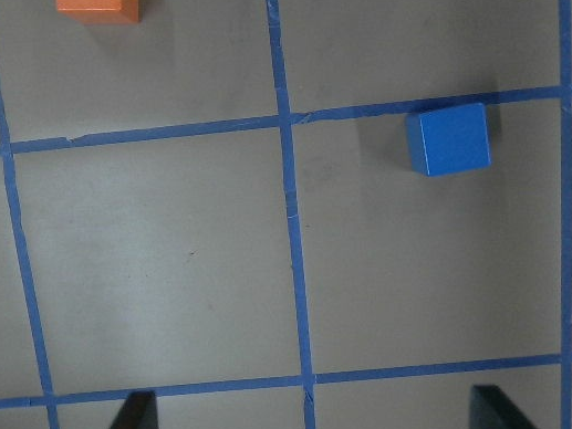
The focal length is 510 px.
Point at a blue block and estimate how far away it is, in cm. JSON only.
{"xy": [448, 139], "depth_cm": 38.9}
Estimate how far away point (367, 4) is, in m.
0.422
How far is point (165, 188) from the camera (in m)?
0.451
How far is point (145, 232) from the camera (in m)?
0.458
